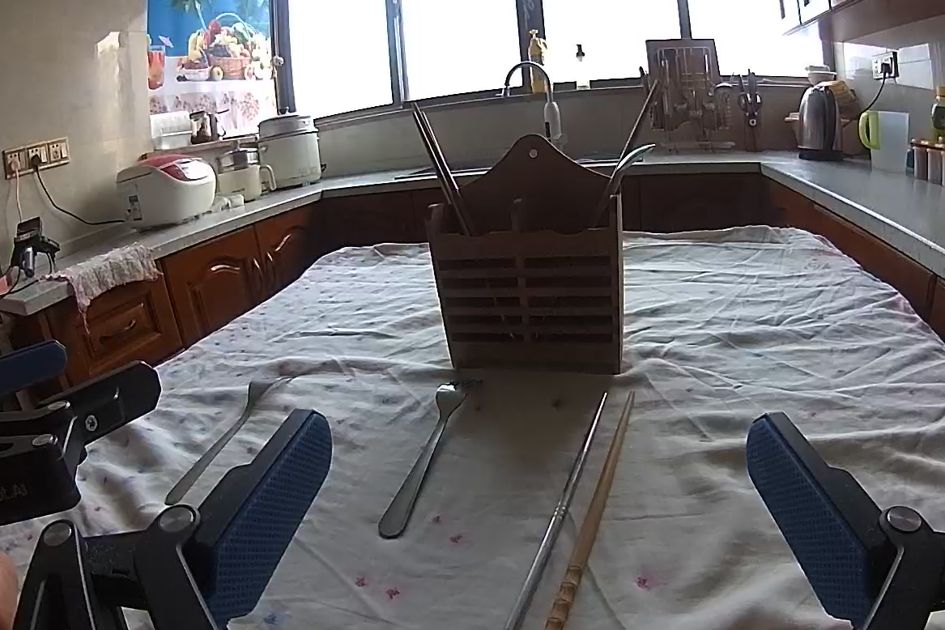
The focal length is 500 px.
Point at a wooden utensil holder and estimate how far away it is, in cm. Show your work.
Location: (523, 299)
Endpoints: (438, 292), (622, 283)
Span in the image = √((622 - 438)² + (292 - 283)²) = 184 px
Actual span ≈ 14.4 cm
Distance = focal length · actual span / span in the image = 500 · 14.4 / 184 = 39.1 cm
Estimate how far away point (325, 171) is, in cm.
222.6
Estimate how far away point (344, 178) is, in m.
1.89
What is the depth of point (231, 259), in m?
1.20
